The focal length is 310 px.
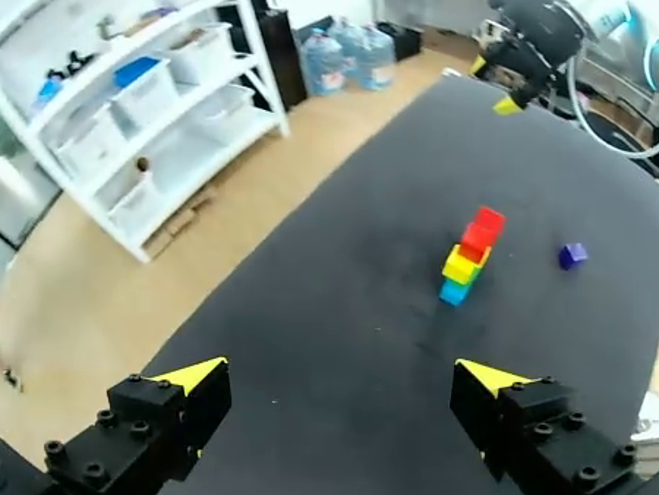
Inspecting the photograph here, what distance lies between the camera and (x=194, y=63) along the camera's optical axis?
1.109 meters

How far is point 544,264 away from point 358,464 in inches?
15.43

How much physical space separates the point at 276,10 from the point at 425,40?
5.173ft

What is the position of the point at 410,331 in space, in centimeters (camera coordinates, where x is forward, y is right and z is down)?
(38.3, 10.6, 11.0)

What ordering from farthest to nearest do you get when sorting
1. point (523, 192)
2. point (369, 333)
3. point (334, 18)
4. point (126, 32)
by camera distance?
point (334, 18) → point (126, 32) → point (523, 192) → point (369, 333)

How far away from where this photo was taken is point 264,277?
45.8 cm

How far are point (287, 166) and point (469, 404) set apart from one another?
5.279 ft

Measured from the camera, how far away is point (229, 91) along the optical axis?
4.806ft

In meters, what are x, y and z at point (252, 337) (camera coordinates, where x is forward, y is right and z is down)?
(0.410, -0.108, 0.126)

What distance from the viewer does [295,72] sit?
66.90 inches

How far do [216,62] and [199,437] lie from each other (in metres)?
1.535

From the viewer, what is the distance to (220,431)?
1.120 ft

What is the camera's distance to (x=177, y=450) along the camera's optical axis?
64 millimetres

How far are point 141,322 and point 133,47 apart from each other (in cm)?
122.7

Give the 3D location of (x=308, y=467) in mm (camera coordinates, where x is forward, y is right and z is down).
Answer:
(307, -28, 269)

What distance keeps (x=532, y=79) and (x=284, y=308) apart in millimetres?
479

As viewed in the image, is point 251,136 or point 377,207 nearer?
point 377,207

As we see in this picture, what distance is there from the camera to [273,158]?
164.7 centimetres

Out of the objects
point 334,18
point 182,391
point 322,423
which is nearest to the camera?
point 182,391

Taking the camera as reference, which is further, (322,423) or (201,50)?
(201,50)

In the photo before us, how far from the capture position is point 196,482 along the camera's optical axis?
0.985 ft

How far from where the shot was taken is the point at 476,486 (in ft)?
0.841
